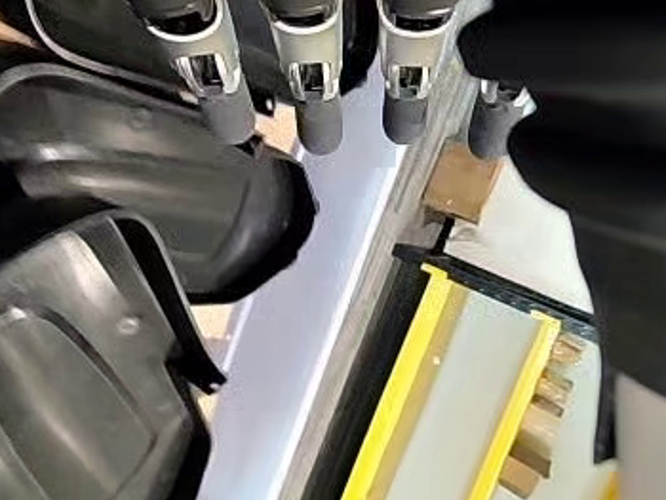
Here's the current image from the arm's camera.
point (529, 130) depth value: 3 in.
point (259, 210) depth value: 16 in.
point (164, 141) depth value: 13 in.
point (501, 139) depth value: 6 in.
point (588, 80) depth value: 2 in.
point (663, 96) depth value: 2 in.
